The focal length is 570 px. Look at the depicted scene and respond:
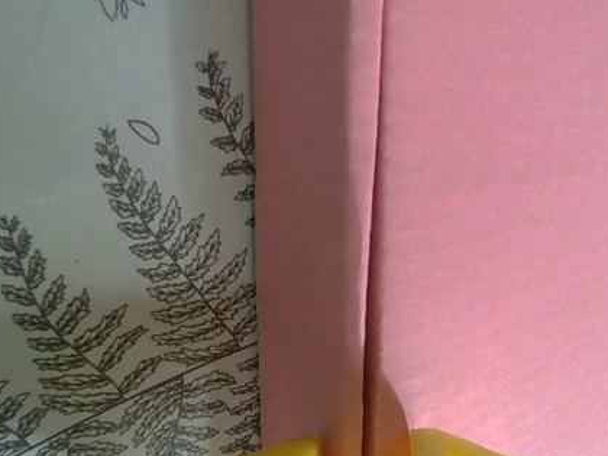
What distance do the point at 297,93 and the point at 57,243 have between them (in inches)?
1.61

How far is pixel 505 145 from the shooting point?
0.297ft

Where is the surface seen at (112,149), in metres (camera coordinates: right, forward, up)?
(-0.028, 0.086, 0.011)

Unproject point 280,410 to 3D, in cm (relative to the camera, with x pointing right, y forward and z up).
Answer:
(-0.4, 10.0, -3.3)

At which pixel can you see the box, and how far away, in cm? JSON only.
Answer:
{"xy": [566, 194], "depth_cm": 10.3}

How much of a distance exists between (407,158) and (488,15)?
2.7 centimetres

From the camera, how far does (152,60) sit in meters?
0.086

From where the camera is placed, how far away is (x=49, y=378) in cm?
8.8

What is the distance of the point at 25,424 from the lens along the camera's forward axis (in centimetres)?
8.7

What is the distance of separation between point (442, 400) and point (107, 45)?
2.96 inches

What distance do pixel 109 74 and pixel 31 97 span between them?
0.035 ft

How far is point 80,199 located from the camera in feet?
0.278

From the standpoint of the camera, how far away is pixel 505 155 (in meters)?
0.091

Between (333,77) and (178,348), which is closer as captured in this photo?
(333,77)

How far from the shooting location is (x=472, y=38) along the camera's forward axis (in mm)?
83

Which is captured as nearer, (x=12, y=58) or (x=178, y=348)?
(x=12, y=58)

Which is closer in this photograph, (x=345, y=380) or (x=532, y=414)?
(x=345, y=380)

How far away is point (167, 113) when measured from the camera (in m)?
0.089
